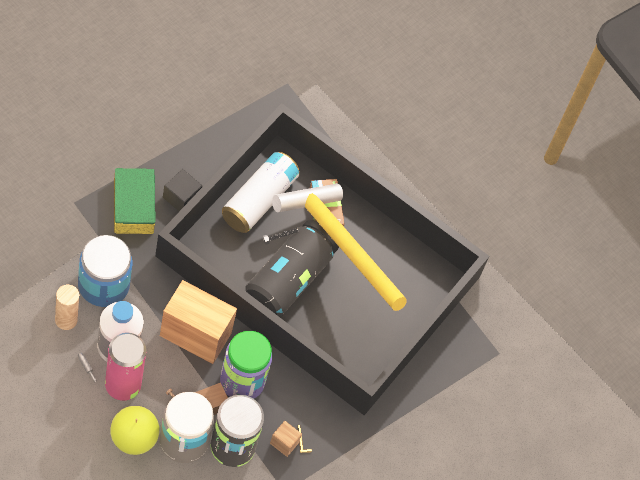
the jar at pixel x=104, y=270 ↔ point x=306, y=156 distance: 0.4m
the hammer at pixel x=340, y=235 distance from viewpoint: 3.2m
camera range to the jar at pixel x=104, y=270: 3.1m
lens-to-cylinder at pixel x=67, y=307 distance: 3.1m
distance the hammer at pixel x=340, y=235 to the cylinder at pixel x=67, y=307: 0.4m
